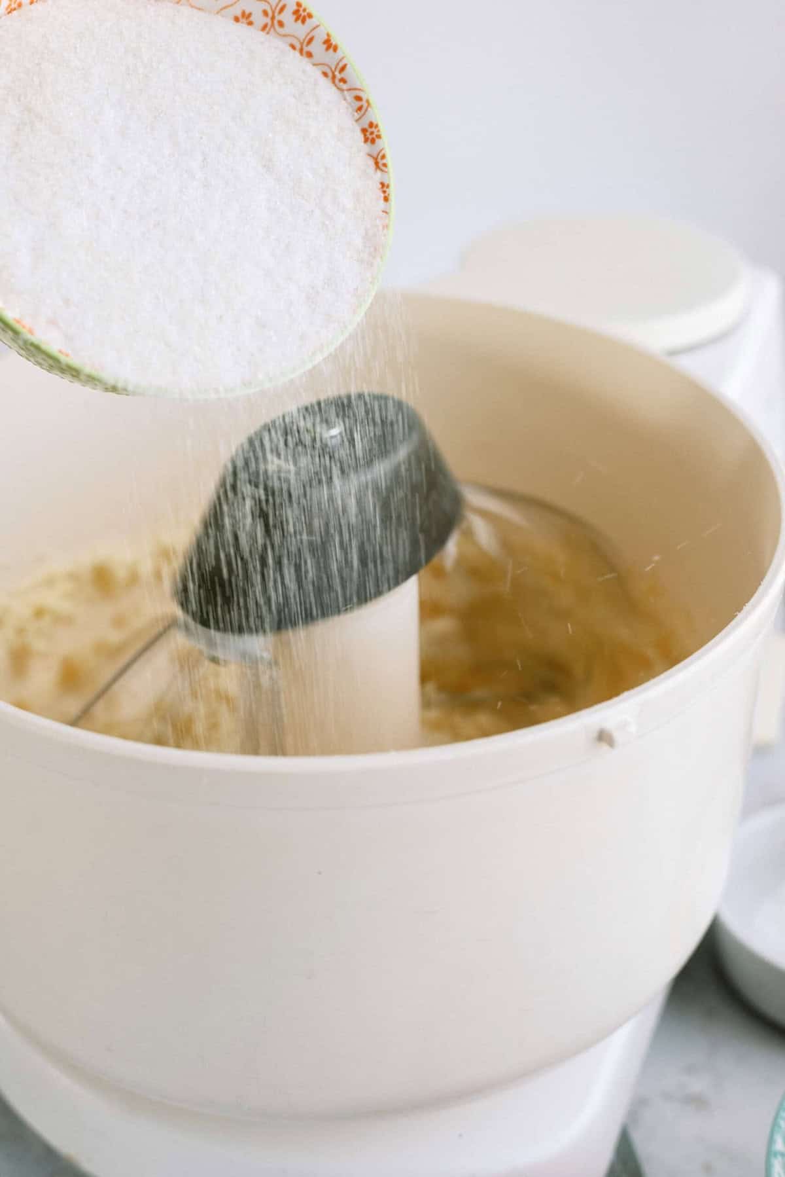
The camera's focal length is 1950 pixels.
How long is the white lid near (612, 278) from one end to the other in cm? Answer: 13
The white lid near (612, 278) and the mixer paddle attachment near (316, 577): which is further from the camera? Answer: white lid
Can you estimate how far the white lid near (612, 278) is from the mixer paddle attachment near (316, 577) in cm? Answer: 28
